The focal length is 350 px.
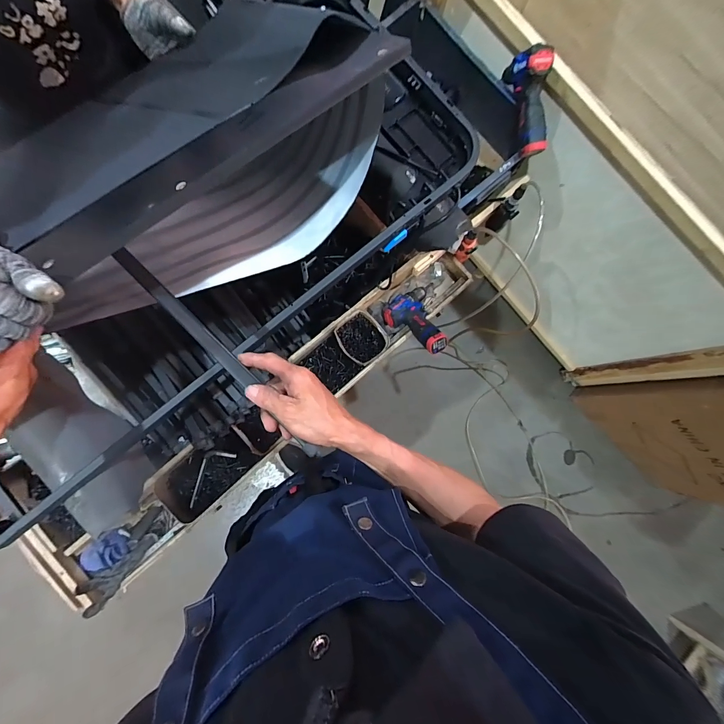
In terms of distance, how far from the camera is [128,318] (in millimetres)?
765

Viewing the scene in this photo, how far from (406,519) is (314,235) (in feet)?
1.495

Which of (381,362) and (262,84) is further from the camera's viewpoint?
(381,362)

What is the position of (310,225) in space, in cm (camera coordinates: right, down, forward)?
(-8.9, -23.5, 59.9)

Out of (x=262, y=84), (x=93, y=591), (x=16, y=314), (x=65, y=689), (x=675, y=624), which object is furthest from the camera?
(x=675, y=624)

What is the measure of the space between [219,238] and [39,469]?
487 millimetres

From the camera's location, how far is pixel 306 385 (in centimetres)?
39.9

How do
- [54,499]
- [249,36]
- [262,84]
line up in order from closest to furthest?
[262,84] < [249,36] < [54,499]

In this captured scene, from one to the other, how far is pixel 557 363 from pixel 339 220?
142.9cm

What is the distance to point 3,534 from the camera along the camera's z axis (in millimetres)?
527

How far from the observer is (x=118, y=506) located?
0.583 m

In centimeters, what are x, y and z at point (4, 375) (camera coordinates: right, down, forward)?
(-40.5, 1.6, 39.6)

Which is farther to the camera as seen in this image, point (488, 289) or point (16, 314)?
point (488, 289)

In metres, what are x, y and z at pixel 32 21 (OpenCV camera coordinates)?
(-0.468, -0.484, 0.497)

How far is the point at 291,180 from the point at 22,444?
2.111 ft

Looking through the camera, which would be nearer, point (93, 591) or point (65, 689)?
point (93, 591)

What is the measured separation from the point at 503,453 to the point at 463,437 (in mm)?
240

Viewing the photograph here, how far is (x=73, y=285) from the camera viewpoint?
0.538 metres

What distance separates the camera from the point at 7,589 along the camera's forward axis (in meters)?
1.383

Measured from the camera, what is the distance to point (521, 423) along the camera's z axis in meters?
1.599

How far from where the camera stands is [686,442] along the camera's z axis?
1300 mm

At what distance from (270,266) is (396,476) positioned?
37.9 cm

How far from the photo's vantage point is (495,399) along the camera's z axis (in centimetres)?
161.5
